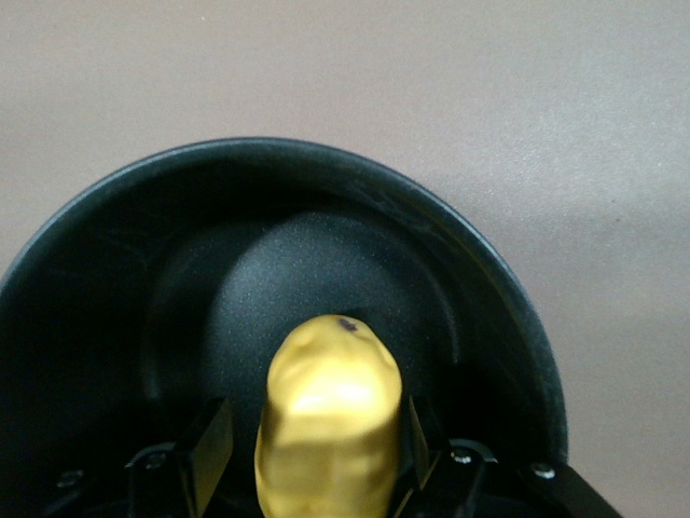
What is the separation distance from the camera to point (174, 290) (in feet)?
0.664

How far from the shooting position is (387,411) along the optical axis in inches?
5.73

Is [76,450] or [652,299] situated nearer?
[76,450]

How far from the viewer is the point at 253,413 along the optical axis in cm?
20.7

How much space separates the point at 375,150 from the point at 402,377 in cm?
10.8

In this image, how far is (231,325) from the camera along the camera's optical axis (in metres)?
0.206

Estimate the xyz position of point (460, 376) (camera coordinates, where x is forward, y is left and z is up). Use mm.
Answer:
(194, -53, -54)

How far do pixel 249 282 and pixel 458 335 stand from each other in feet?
0.338

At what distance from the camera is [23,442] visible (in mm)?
135

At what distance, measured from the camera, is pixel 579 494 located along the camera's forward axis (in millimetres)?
94

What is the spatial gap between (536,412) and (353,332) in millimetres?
66

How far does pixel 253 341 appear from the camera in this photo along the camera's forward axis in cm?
20.5

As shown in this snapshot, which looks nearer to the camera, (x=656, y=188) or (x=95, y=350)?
(x=95, y=350)

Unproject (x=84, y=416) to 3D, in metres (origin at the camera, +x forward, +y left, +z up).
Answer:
(0.164, 0.104, -0.061)

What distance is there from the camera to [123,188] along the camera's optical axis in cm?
11.2

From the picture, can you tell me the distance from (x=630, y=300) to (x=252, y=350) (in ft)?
0.593

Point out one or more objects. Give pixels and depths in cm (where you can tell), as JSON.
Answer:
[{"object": "pot", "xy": [475, 292]}, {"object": "small yellow-orange oval potato", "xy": [327, 417], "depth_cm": 13.9}]

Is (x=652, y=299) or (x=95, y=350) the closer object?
(x=95, y=350)
